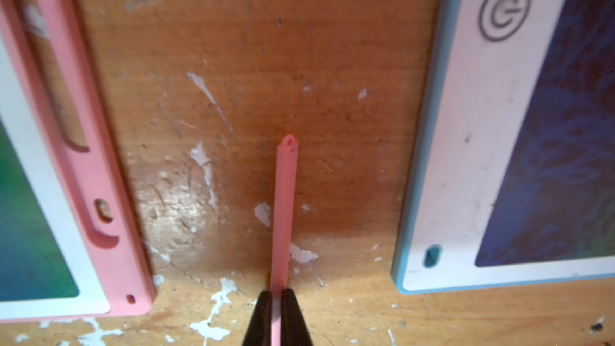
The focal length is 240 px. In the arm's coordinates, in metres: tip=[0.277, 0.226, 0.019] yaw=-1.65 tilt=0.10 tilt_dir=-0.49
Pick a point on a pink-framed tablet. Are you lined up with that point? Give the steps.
Pink-framed tablet: pixel (43, 259)
Where the gripper would land: (279, 293)
Error right in the image ~ -0.085 m
Error up in the image ~ 0.023 m
Image right, in the arm's axes = (cos(yaw), sin(yaw)) = (cos(-1.65), sin(-1.65)) = (-0.079, -0.997)
Image up, in the arm's axes = (-sin(yaw), cos(yaw)) = (0.997, -0.079)
Move = error right * image right + error up * image up = -0.085 * (-0.079, -0.997) + 0.023 * (0.997, -0.079) = (0.030, 0.083) m
New position = tip + move = (0.277, 0.226) + (0.030, 0.083) = (0.307, 0.309) m
Length of the move = sqrt(0.030**2 + 0.083**2) = 0.088 m
Lined up (within 0.02 m)? 0.088 >= 0.02, so no
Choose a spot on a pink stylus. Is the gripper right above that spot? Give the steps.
Pink stylus: pixel (288, 149)
Where the gripper would land: (279, 293)
Error right in the image ~ 0.002 m
Error up in the image ~ 0.060 m
Image right, in the arm's axes = (cos(yaw), sin(yaw)) = (cos(-1.65), sin(-1.65)) = (-0.079, -0.997)
Image up, in the arm's axes = (-sin(yaw), cos(yaw)) = (0.997, -0.079)
Move = error right * image right + error up * image up = 0.002 * (-0.079, -0.997) + 0.060 * (0.997, -0.079) = (0.060, -0.007) m
New position = tip + move = (0.277, 0.226) + (0.060, -0.007) = (0.337, 0.219) m
Length of the move = sqrt(0.060**2 + (-0.007)**2) = 0.060 m
Lined up (within 0.02 m)? 0.060 >= 0.02, so no
